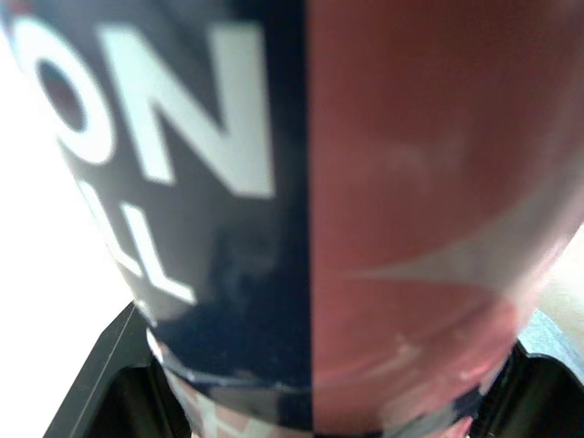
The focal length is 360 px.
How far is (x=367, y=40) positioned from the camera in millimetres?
34

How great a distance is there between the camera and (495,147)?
4.1cm

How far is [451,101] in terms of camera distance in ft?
0.124

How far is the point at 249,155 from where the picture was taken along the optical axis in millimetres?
41

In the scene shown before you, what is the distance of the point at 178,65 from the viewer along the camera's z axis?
37 millimetres

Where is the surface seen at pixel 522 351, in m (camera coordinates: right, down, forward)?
(0.040, 0.023, 0.062)

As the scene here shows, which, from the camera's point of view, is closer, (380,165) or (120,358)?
(380,165)

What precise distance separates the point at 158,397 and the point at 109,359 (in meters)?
0.011

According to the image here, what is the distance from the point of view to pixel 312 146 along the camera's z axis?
0.129ft

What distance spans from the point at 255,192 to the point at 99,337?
0.147ft

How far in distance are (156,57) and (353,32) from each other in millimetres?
21

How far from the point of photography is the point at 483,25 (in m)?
0.035

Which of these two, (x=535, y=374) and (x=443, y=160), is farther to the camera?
(x=535, y=374)

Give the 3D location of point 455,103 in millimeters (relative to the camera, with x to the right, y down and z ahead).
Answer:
(17, -12, 38)

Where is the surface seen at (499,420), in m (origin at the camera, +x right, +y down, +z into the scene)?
(0.038, 0.038, 0.066)

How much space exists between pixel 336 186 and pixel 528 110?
2.4cm

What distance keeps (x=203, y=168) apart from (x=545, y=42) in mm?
40

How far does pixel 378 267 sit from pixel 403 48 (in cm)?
2.6

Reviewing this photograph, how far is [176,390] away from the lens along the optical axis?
6.1 centimetres

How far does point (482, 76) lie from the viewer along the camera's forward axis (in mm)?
37
